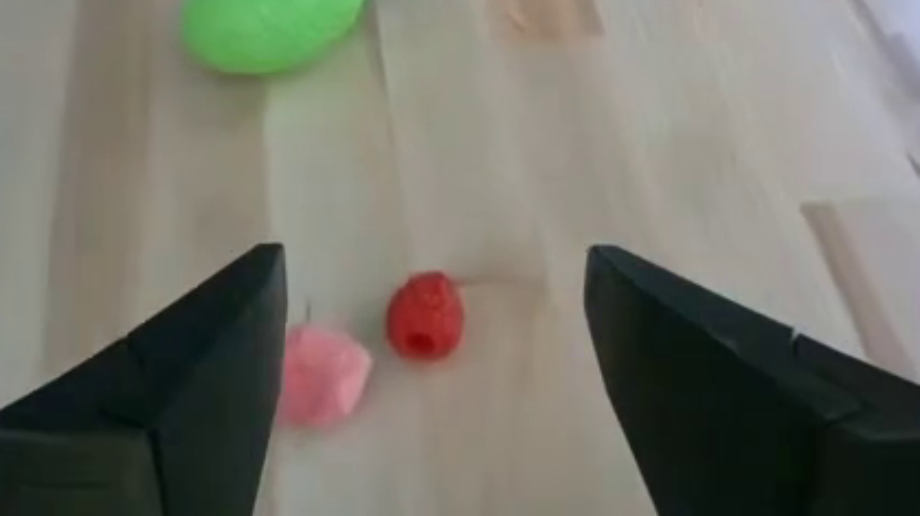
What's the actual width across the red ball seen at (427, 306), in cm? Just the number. 2
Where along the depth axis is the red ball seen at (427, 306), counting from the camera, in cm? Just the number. 21
